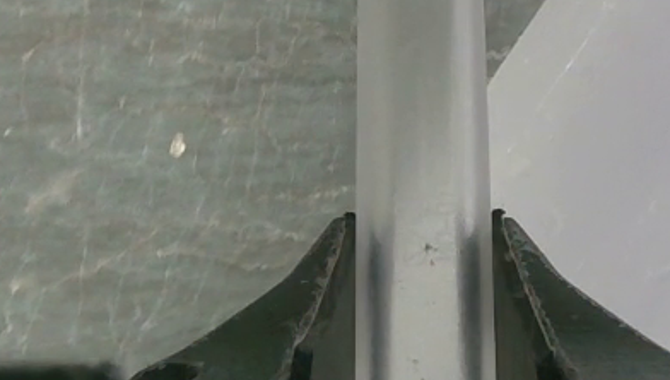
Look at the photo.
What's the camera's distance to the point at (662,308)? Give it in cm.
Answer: The camera is separated from the point at (662,308) by 35.3 centimeters.
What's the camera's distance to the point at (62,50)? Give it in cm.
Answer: The camera is separated from the point at (62,50) by 27.0 centimeters.
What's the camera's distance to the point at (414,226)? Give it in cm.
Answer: The camera is separated from the point at (414,226) by 12.9 centimeters.
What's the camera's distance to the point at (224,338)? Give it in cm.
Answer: The camera is separated from the point at (224,338) by 9.0 centimeters.
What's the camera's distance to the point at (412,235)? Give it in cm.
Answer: The camera is separated from the point at (412,235) by 12.9 centimeters.
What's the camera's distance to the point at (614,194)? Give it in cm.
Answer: The camera is separated from the point at (614,194) by 38.3 centimeters.
